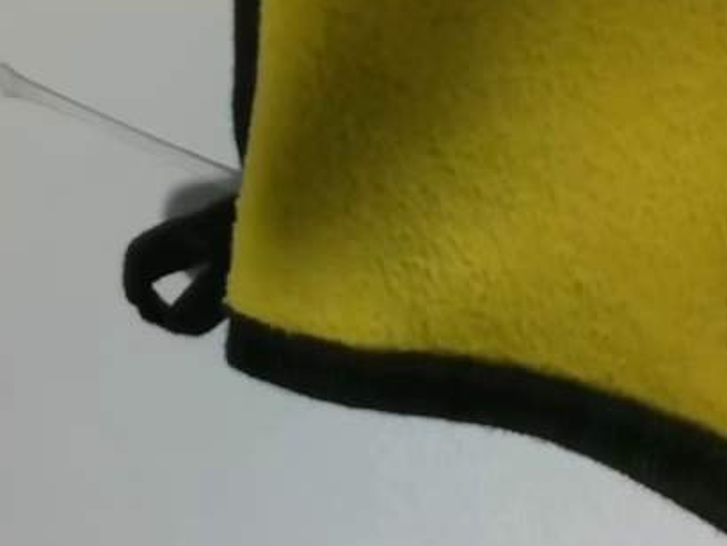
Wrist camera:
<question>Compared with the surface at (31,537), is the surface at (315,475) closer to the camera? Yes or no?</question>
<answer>yes</answer>
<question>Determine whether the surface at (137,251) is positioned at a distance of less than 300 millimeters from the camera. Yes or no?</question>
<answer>yes</answer>
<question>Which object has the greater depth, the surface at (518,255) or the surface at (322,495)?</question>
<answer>surface at (322,495)</answer>
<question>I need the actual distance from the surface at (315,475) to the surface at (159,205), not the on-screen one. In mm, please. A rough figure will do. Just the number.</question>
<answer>66</answer>
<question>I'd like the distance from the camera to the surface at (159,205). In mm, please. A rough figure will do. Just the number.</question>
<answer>226</answer>
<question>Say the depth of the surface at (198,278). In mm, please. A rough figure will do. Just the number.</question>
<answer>213</answer>
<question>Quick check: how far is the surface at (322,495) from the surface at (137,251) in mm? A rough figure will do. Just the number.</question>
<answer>66</answer>
